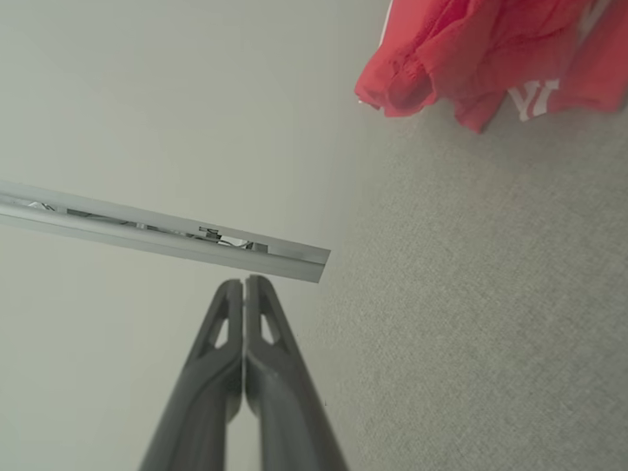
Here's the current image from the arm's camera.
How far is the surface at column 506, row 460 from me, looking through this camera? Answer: 18.8 centimetres or so.
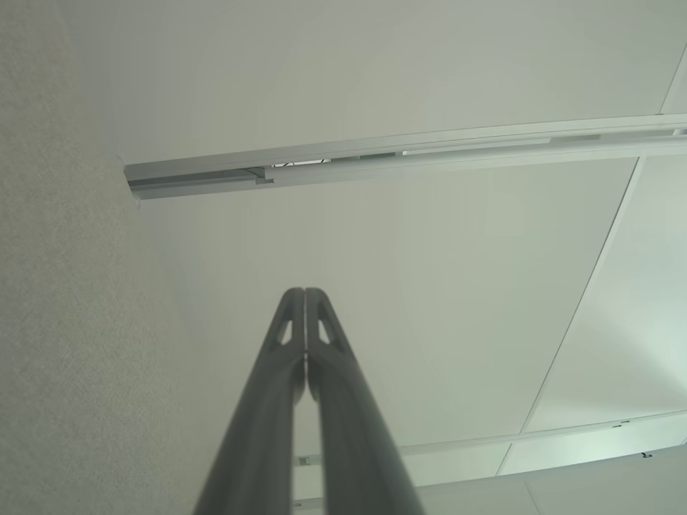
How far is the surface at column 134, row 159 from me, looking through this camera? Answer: 59.0 centimetres or so.
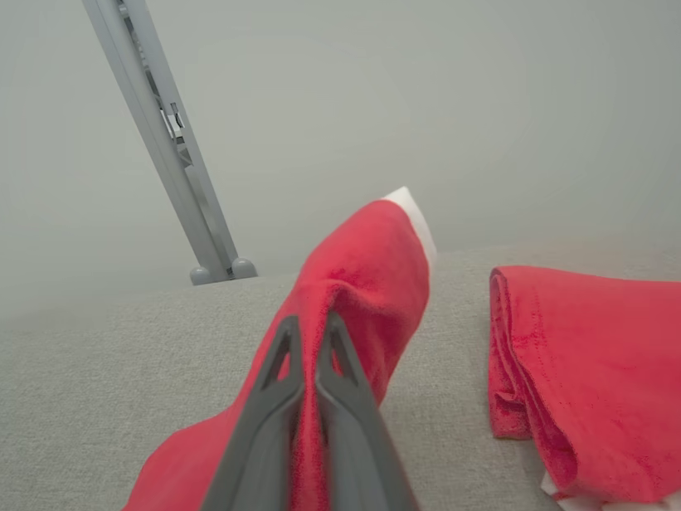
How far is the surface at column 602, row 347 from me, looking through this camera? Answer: 20.1 centimetres or so.
